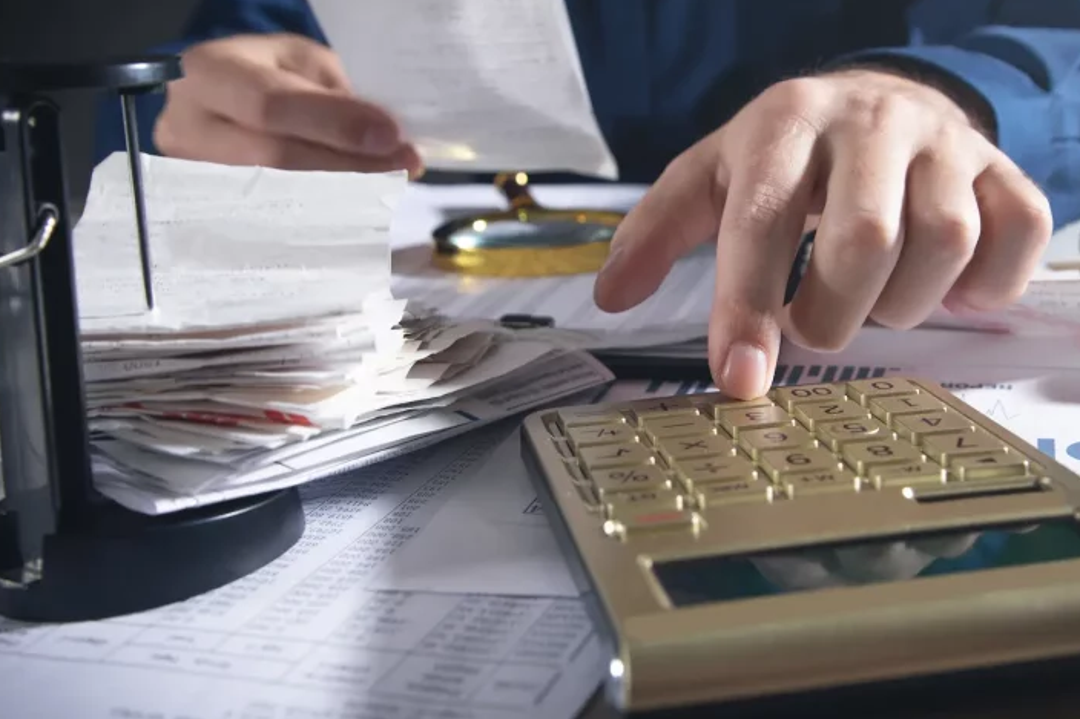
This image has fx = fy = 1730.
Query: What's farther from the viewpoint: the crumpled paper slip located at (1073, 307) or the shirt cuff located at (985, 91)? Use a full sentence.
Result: Of the crumpled paper slip located at (1073, 307) and the shirt cuff located at (985, 91), the more remote from the camera is the shirt cuff.
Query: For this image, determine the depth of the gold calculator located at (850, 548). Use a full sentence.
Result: The gold calculator located at (850, 548) sits 39.3 centimetres from the camera.
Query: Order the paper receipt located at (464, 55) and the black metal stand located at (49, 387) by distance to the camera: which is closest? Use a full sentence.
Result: Looking at the paper receipt located at (464, 55) and the black metal stand located at (49, 387), what sits nearer the lens is the black metal stand.
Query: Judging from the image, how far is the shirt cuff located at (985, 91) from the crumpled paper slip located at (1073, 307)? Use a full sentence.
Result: Measured point to point, the shirt cuff located at (985, 91) and the crumpled paper slip located at (1073, 307) are 13.8 centimetres apart.
